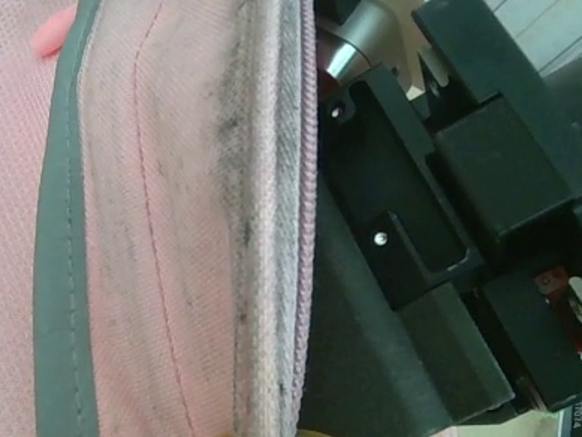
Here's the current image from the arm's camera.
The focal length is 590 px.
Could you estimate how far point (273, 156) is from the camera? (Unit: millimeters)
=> I'd estimate 83 mm.
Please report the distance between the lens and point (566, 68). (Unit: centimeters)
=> 11.9 cm.
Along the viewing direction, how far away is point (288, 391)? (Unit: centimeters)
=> About 7.4 cm.
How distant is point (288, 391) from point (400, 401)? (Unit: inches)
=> It's about 0.9 in.
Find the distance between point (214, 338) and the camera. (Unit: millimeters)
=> I'd say 94 mm.
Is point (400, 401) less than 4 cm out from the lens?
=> no
